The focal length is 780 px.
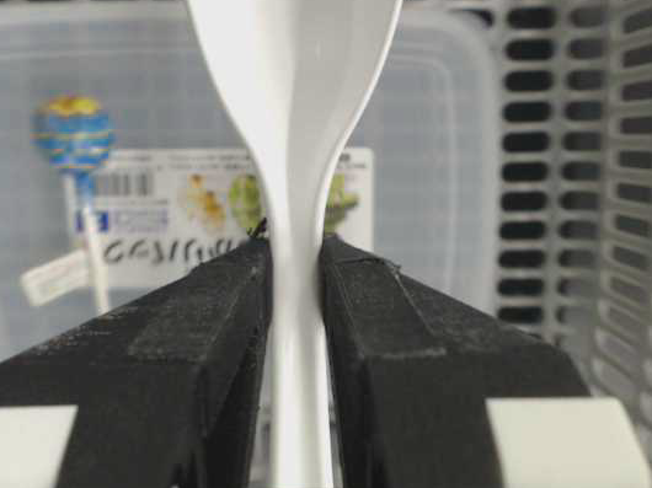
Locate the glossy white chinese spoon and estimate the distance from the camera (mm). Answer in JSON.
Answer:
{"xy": [297, 80], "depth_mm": 167}

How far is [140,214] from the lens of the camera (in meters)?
0.296

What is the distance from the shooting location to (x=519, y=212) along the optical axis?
0.390 m

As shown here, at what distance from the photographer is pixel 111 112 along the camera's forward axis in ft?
0.946

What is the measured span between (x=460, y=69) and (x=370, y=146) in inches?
1.76

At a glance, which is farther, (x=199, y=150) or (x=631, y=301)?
(x=631, y=301)

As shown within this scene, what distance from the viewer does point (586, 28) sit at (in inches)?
14.50

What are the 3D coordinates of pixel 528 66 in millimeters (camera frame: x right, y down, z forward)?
(97, -85, 376)

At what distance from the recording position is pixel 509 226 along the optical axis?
393mm

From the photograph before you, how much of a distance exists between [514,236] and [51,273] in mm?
223

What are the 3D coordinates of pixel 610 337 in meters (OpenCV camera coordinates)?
(0.136, 0.045, 0.377)

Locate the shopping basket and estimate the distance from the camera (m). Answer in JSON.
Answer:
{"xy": [645, 178], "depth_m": 0.344}

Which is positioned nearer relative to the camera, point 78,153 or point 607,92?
point 78,153

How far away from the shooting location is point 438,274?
1.016 feet

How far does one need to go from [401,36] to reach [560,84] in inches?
4.74

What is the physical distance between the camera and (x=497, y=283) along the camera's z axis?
1.312 feet

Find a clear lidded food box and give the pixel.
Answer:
(448, 117)

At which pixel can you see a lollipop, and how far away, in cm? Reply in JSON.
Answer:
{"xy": [73, 135], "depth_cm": 26.5}

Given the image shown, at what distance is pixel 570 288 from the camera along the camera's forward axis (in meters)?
0.399

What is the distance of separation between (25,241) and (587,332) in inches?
10.51
